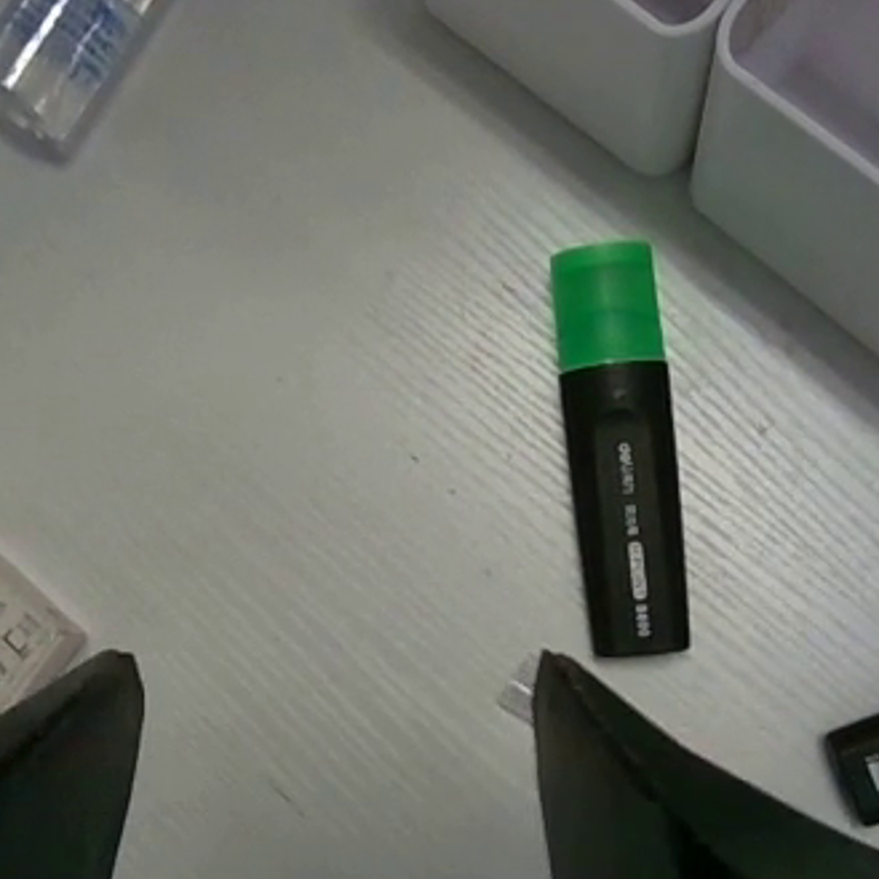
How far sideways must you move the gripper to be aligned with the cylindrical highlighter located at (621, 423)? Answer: 65mm right
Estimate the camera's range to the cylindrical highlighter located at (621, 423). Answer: ~260mm
